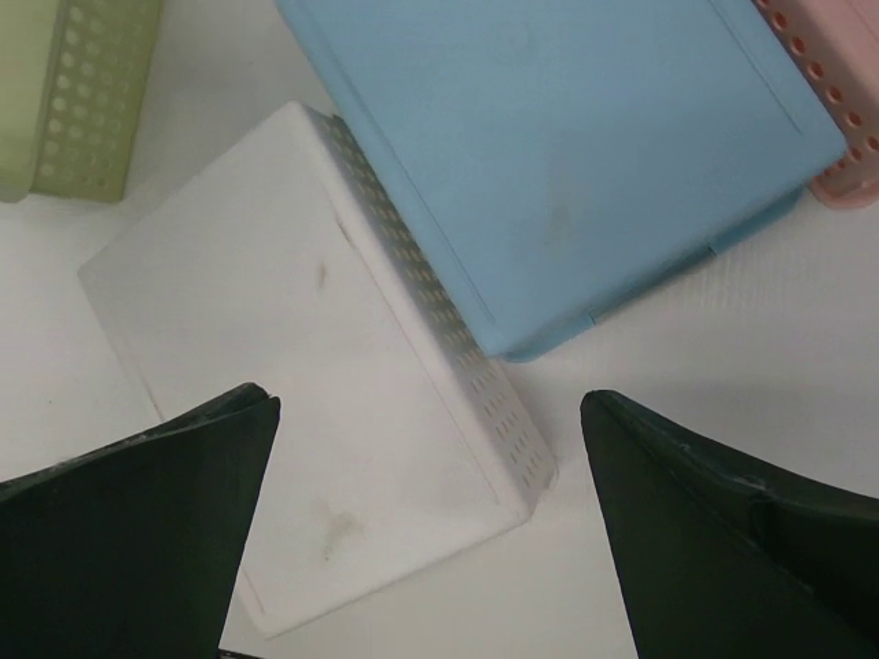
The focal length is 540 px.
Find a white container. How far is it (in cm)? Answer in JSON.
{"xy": [279, 275], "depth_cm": 30.8}
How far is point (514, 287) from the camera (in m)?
0.276
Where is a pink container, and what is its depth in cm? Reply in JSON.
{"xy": [828, 35], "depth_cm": 23.9}
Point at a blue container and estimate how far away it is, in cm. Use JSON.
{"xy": [569, 150], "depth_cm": 26.6}
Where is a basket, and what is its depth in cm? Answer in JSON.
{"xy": [69, 126], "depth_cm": 36.5}
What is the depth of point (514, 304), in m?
0.277
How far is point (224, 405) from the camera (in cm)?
12.0
